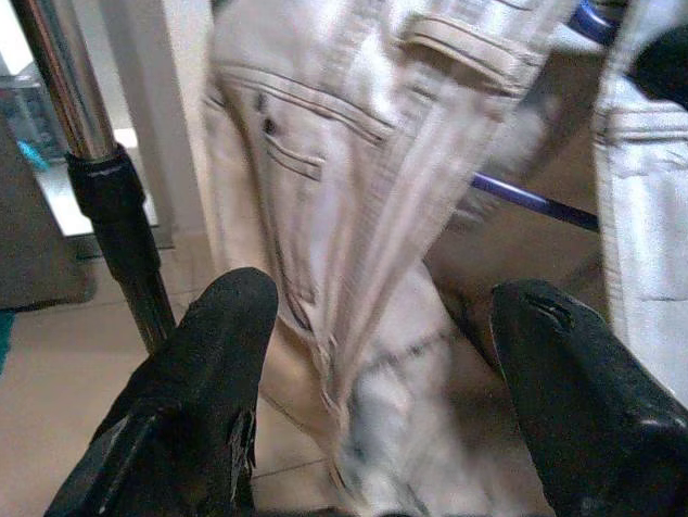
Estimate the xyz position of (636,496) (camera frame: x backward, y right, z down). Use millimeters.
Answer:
(-61, 41, 33)

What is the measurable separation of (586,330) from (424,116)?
0.14m

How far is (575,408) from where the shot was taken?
69 millimetres

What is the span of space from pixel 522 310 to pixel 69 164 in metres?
0.25

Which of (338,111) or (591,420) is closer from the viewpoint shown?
(591,420)

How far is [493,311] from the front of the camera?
0.10 metres

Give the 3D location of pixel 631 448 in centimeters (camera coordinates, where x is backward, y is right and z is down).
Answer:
(-5.9, 3.9, 2.6)

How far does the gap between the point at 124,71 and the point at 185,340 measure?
3.274 feet

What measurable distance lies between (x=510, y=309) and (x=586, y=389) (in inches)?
1.05

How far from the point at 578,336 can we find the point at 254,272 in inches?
2.84

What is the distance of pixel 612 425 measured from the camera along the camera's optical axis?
0.06 meters

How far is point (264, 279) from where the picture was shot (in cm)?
10.6

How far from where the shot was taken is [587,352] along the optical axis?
0.07 meters

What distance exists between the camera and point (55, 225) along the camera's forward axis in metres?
0.93

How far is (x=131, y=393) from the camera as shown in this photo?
62mm

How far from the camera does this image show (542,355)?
0.08 metres

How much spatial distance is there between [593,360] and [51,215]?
42.24 inches

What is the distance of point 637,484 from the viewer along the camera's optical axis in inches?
2.36

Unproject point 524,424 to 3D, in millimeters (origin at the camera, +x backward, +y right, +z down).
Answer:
(-87, 36, 33)
